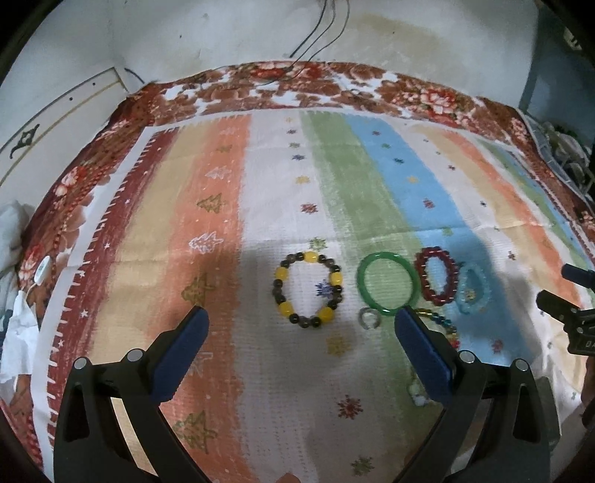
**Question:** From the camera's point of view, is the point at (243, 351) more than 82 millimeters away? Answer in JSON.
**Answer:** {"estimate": true}

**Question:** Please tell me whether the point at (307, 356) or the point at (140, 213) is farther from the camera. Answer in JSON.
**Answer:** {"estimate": "point at (140, 213)"}

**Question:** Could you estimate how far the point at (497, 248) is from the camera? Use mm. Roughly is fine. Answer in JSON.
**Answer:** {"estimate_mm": 267}

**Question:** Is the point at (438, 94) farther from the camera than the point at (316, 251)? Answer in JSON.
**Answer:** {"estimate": true}

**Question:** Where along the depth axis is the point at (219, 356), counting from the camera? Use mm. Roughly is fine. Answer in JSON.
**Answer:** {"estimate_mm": 176}

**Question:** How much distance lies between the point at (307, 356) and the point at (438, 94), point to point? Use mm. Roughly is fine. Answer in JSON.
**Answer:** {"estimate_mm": 987}

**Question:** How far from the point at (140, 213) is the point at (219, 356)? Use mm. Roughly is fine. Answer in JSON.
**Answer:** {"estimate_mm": 250}

